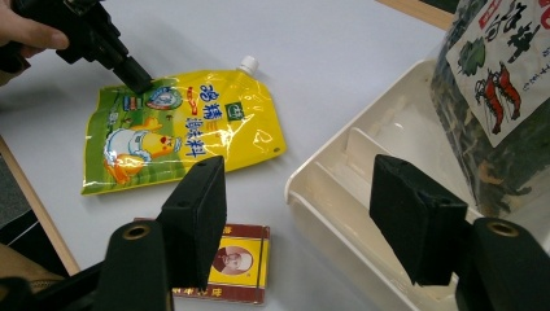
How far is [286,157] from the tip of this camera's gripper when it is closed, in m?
0.183

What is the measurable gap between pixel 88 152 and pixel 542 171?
36.4 centimetres

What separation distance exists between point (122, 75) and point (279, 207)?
0.754ft

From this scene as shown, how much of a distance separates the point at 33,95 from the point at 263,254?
0.368m

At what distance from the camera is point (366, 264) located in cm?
15.3

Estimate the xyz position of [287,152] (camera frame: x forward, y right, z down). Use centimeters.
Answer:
(29.9, 1.3, -0.3)

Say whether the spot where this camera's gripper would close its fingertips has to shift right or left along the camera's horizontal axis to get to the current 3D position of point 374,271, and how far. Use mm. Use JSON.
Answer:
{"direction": "right", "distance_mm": 44}

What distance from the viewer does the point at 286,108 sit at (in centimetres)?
33.0

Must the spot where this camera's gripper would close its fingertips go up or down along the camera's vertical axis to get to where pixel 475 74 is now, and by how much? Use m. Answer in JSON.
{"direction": "up", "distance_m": 0.065}

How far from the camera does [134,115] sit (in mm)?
306

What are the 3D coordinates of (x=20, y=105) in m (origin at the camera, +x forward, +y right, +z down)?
(0.352, -0.320, -0.063)

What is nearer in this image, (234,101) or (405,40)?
(234,101)

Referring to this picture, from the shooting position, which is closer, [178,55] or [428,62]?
[428,62]

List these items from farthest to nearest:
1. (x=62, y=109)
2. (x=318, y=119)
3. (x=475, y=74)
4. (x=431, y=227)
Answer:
(x=62, y=109) > (x=318, y=119) > (x=475, y=74) > (x=431, y=227)

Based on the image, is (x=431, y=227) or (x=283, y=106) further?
(x=283, y=106)

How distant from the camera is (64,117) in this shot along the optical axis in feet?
1.116

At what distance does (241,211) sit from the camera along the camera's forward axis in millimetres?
267

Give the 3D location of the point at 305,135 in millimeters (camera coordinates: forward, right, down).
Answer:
(309, 34, -22)

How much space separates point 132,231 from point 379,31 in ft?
1.380

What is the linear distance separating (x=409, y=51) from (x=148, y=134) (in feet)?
1.113

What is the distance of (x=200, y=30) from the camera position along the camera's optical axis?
1.365 feet

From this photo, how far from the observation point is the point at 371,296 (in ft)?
0.673

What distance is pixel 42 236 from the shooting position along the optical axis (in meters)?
0.354

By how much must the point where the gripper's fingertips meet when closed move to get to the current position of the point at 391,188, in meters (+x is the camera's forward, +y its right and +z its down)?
(-0.025, 0.027, 0.004)

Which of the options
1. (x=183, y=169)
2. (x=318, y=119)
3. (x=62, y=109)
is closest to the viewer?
(x=183, y=169)

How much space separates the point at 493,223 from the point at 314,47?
1.168 feet

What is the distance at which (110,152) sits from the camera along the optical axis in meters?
0.284
